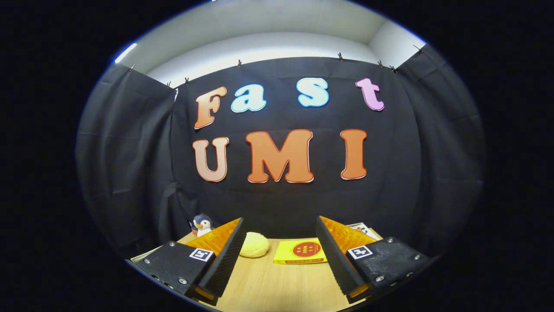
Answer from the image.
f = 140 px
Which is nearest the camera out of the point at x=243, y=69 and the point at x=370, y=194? the point at x=370, y=194
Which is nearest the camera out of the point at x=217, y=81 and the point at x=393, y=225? the point at x=393, y=225
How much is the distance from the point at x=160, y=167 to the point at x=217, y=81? 34.8 in
